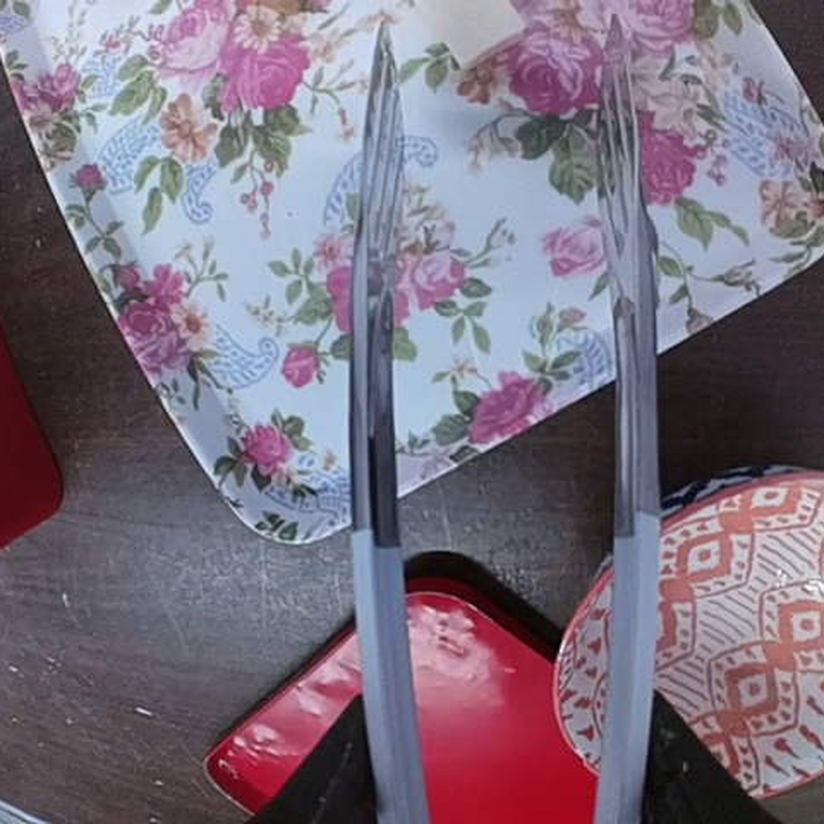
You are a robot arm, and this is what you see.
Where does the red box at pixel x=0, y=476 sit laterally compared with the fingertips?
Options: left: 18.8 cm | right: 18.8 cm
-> left: 18.8 cm
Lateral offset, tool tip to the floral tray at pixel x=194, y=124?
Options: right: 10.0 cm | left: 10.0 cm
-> left: 10.0 cm
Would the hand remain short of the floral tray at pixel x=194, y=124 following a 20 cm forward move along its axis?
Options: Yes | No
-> No
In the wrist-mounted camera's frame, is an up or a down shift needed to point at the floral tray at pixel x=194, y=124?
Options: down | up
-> up
